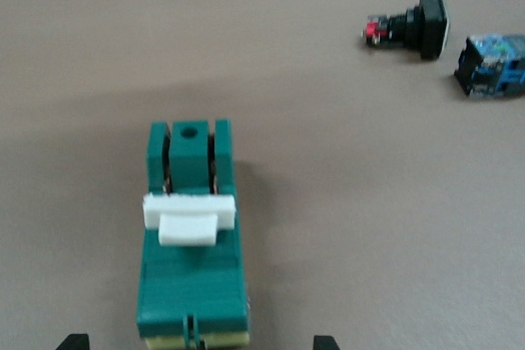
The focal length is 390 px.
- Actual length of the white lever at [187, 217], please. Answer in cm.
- 3.7 centimeters
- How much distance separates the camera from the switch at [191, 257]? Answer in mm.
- 165 millimeters
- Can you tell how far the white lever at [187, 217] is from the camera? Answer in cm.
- 15.8 centimeters
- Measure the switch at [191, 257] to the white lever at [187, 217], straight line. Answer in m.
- 0.018 meters
